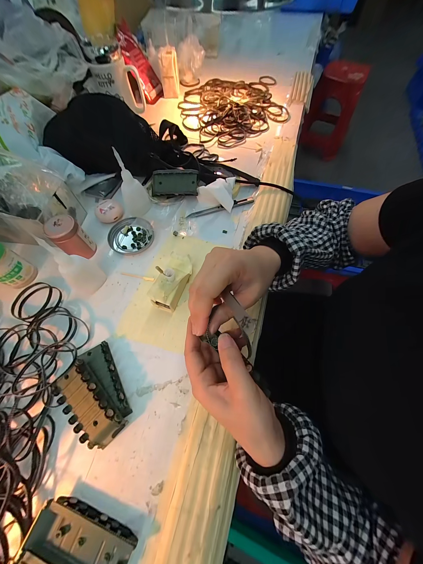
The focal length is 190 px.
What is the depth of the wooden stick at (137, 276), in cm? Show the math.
Opposite edges: (120, 273), (154, 280)
True size across the line of sight ~ 5.6 cm
Apparent size = sqrt((154 - 120)**2 + (280 - 273)**2) = 35 px
Distance = focal length * true size / apparent size = 190 * 5.6 / 35 = 30.4 cm
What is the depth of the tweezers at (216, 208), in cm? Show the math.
Opposite edges: (185, 217), (254, 198)
True size across the line of sight ~ 13.9 cm
Apparent size = sqrt((254 - 185)**2 + (217 - 198)**2) = 72 px
Distance = focal length * true size / apparent size = 190 * 13.9 / 72 = 36.7 cm
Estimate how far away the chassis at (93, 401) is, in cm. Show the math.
Opposite edges: (63, 374), (110, 442)
True size across the line of sight ~ 9.9 cm
Apparent size = sqrt((110 - 63)**2 + (442 - 374)**2) = 83 px
Distance = focal length * true size / apparent size = 190 * 9.9 / 83 = 22.7 cm
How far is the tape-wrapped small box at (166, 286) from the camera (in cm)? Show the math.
Opposite edges: (188, 256), (163, 309)
True size across the line of sight ~ 8.7 cm
Apparent size = sqrt((188 - 163)**2 + (309 - 256)**2) = 59 px
Distance = focal length * true size / apparent size = 190 * 8.7 / 59 = 28.0 cm
